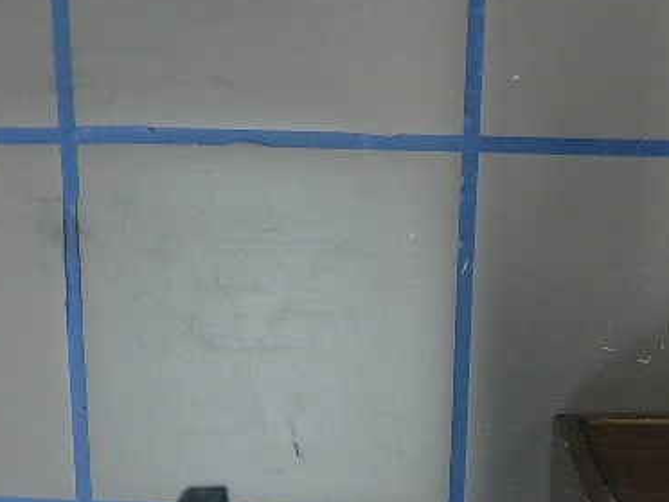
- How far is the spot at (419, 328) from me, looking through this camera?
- Roughly 508 millimeters.
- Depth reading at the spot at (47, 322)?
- It's roughly 537 millimeters from the lens.
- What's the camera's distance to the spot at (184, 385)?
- Somewhere near 532 millimeters.
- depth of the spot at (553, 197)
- Roughly 488 millimeters.
